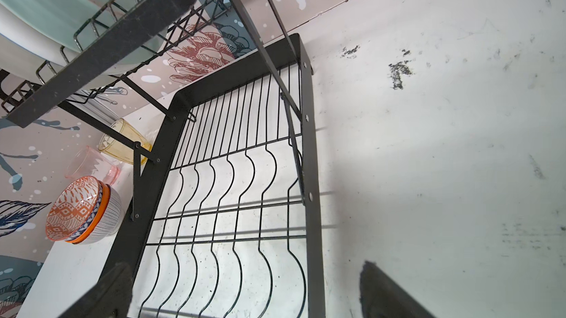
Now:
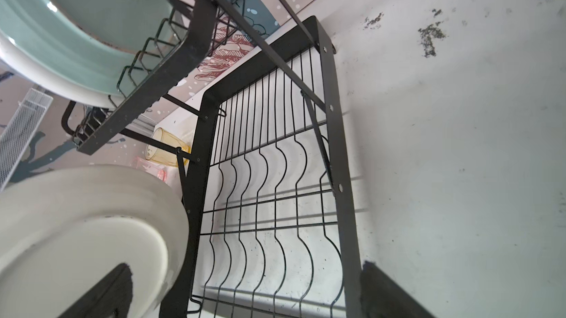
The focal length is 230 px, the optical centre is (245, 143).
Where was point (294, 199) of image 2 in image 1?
[259, 209]
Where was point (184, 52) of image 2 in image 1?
out of view
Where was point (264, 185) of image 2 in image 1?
[228, 194]
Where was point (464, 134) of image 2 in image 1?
[427, 160]
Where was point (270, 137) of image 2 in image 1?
[240, 145]
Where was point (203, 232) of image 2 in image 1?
[150, 242]
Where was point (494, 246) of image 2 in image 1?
[452, 271]
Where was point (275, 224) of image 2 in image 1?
[235, 236]
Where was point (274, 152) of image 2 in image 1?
[243, 160]
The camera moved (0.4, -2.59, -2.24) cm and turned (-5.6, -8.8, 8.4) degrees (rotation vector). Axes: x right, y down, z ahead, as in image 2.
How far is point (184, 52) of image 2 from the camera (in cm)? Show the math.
Match in image 1: out of view, so can't triangulate
Estimated depth: about 14.9 cm
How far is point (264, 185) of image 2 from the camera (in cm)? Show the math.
Match in image 1: (228, 194)
Lens distortion: small
With the camera's turn undone = (228, 194) rotated by (5.6, 8.8, -8.4) degrees = (269, 170)
Parallax in y = 170 - 185 = -15 px
Pixels from centre = 170 - 143 = 27 px
Depth = (focal length * move down - pixels from centre * move ahead) / parallax = (230 * (-2.59) - 27 * (-2.24)) / (-15) = (-595.7 - (-60.48)) / (-15) = -535.22 / (-15) = 35.7 cm
